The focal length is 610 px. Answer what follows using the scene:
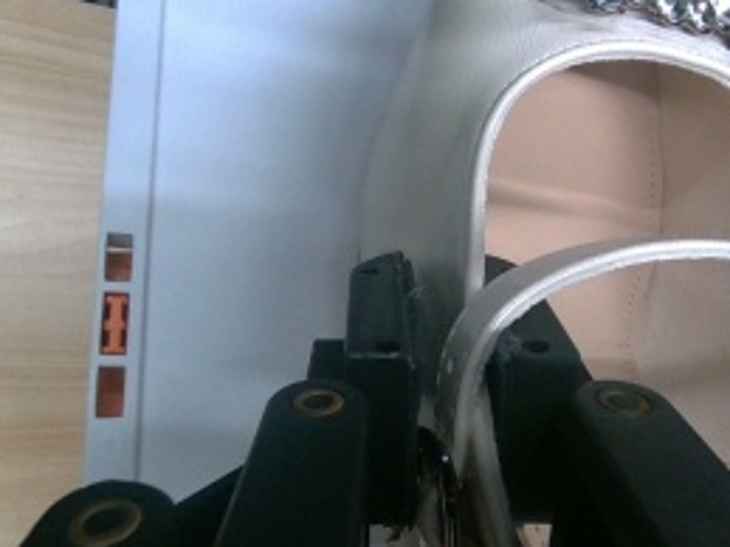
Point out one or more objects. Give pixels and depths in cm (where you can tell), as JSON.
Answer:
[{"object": "pale deck", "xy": [246, 159], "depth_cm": 13.9}, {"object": "thin heel strap", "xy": [680, 252]}]

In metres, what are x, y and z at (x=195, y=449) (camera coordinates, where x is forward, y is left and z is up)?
(0.124, 0.034, -0.036)

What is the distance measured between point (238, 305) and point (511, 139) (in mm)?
72

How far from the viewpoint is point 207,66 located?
14.0 cm

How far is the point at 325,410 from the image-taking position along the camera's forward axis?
7.2 centimetres

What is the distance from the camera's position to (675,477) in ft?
0.194

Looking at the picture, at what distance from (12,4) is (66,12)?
2.3 cm

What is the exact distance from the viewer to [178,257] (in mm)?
129

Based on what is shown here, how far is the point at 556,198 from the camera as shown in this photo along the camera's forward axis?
0.144m

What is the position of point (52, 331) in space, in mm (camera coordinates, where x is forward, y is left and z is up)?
(271, 138, -26)

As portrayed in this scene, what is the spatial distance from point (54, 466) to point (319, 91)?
20.8 centimetres

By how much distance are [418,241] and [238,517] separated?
68 mm

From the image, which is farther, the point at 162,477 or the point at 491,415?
the point at 162,477

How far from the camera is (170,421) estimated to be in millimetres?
122

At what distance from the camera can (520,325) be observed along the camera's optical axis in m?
0.088

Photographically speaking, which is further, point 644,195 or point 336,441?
point 644,195

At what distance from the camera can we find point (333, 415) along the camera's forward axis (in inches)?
2.77

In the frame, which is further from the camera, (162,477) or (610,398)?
(162,477)
